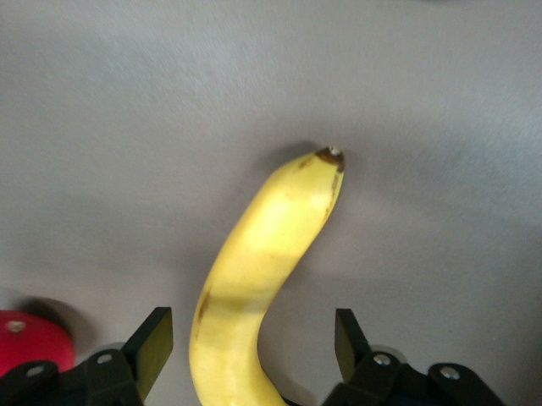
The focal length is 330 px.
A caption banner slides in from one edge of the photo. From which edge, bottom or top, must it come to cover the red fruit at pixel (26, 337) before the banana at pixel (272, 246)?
Bottom
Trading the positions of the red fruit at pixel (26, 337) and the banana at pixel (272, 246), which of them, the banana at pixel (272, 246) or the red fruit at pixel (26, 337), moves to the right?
The red fruit
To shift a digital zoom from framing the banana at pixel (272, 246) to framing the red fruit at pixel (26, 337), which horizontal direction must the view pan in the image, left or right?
Left
